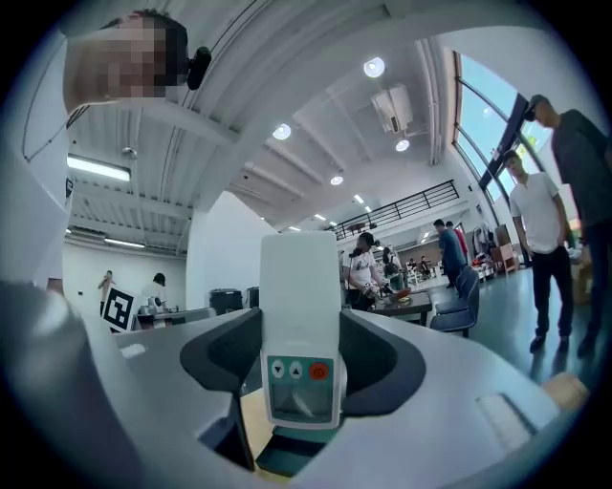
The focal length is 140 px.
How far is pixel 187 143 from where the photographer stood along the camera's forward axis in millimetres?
1174

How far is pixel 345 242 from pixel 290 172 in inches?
162.46

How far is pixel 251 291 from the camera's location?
110.69 inches

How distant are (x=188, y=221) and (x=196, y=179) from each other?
1061 millimetres

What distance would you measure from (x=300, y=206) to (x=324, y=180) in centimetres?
203.8

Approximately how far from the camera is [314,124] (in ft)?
13.61

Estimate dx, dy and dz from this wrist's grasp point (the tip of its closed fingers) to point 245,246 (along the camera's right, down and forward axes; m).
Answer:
(-1.434, 0.072, 3.232)

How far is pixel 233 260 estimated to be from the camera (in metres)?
2.93

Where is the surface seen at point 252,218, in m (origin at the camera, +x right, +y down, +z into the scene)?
(-1.481, -0.667, 3.947)

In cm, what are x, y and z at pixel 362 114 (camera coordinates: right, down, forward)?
(191.9, -425.2, 370.2)

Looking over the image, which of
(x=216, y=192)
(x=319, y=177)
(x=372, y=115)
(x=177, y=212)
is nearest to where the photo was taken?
(x=216, y=192)

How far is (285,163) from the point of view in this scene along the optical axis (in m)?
5.91

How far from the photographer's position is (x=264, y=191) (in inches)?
285.67

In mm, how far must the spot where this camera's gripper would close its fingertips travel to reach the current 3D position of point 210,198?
2366

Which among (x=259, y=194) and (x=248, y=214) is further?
(x=259, y=194)

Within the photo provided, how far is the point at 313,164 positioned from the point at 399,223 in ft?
14.48

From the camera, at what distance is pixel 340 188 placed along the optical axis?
22.360 ft

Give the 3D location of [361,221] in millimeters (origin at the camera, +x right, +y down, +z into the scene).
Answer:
(2665, -971, 6509)

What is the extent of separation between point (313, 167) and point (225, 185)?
5.55m

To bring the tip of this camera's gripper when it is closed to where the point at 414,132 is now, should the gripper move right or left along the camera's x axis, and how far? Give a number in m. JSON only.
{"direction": "right", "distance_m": 3.655}

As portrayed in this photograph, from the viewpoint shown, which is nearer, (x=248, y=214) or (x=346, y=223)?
(x=248, y=214)

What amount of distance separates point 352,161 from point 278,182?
359.8 centimetres

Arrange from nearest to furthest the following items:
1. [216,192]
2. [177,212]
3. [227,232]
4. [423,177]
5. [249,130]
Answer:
[249,130] < [216,192] < [177,212] < [227,232] < [423,177]

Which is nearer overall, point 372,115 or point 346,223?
point 372,115

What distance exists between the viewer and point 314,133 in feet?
14.57

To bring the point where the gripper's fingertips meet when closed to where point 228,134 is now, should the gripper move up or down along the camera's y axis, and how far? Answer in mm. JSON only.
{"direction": "up", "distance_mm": 1118}

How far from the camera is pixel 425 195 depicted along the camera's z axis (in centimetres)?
442.8
